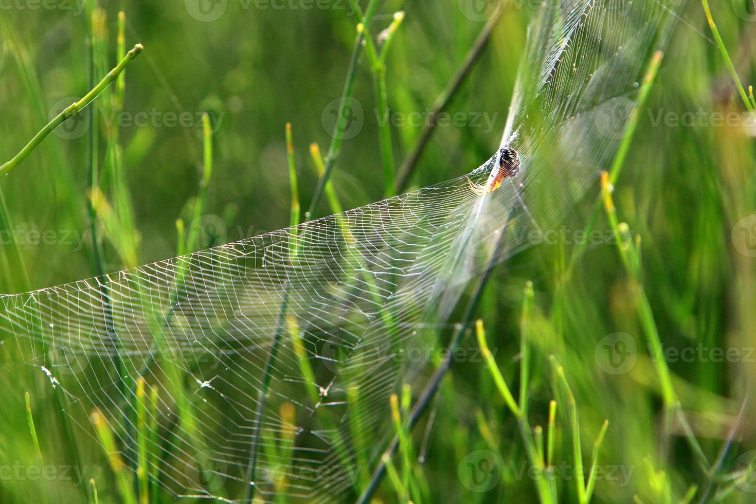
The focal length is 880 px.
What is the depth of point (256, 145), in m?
0.386
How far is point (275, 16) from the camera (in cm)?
39.3
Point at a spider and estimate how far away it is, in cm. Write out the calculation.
Location: (501, 172)
Edges: (478, 193), (516, 151)
Apparent size = √((516 - 478)² + (193 - 151)²) = 57 px
True size ≈ 1.7 cm
Depth = focal length · true size / apparent size = 880 · 1.7 / 57 = 26.2 cm
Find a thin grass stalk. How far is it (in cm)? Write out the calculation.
Location: (616, 159)
Edges: (561, 293), (661, 53)
Apparent size = √((661 - 561)² + (293 - 53)²) = 260 px
True size ≈ 7.5 cm
Depth = focal length · true size / apparent size = 880 · 7.5 / 260 = 25.4 cm
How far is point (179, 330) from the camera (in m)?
0.278
